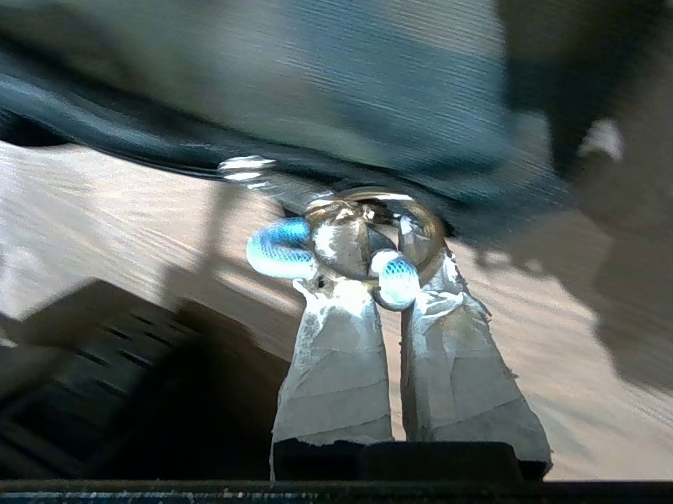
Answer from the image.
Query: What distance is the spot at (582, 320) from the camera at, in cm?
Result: 28.2 centimeters
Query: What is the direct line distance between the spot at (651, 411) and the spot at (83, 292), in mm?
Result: 505 millimeters
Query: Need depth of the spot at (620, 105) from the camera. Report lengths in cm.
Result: 23.0 centimeters
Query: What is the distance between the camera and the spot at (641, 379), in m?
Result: 0.284 meters
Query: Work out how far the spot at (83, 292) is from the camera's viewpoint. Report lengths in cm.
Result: 47.0 centimeters
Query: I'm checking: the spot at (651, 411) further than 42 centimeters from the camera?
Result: No
